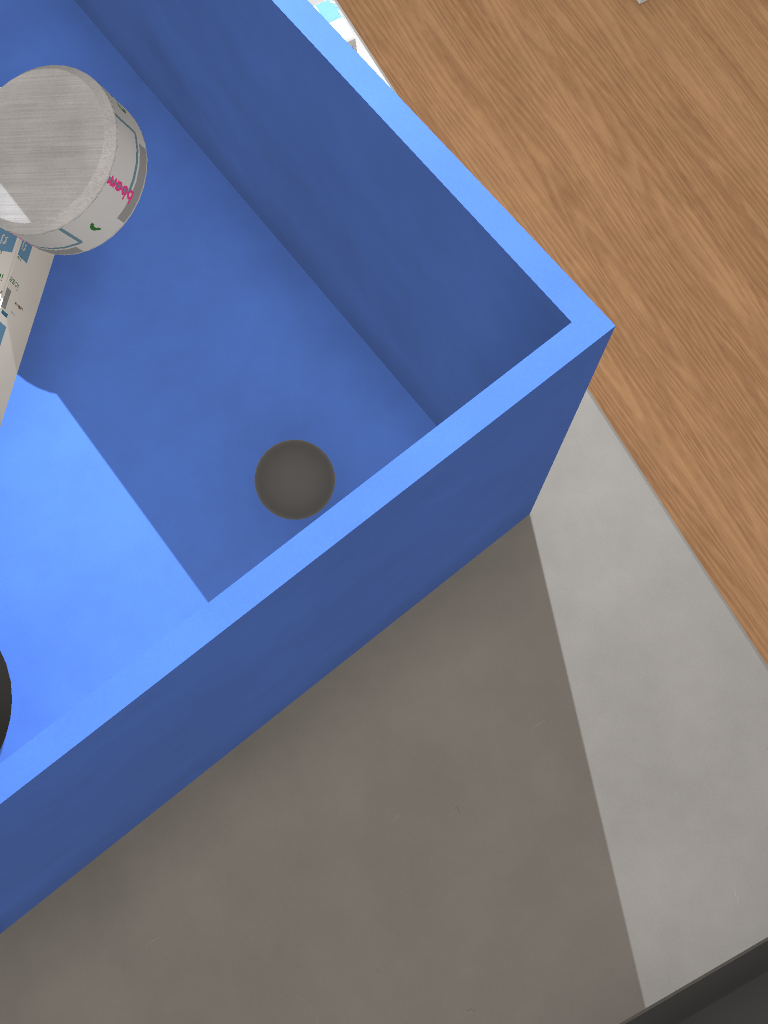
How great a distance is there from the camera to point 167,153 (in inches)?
19.28

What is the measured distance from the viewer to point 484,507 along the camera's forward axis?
31.8 cm

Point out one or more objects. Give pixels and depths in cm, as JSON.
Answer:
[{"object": "ball", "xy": [294, 479], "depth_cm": 40.0}]

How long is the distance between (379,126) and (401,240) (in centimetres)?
5.3

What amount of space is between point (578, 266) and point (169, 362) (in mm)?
1142

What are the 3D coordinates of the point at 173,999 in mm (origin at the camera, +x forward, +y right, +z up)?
(392, -98, -226)

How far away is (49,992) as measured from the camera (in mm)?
396

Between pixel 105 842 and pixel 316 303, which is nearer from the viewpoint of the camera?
pixel 105 842

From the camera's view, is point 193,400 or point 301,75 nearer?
point 301,75

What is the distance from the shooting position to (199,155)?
0.488 metres

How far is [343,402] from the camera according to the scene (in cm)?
44.8

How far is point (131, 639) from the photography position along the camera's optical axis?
1.403 feet

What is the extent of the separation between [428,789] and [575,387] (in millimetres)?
234

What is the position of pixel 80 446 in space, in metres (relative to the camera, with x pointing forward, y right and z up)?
(0.453, -0.163, 0.035)

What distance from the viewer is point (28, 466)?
0.452 meters

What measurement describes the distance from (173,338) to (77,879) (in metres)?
0.280

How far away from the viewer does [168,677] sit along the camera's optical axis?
0.209m

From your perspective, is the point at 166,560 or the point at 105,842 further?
the point at 166,560
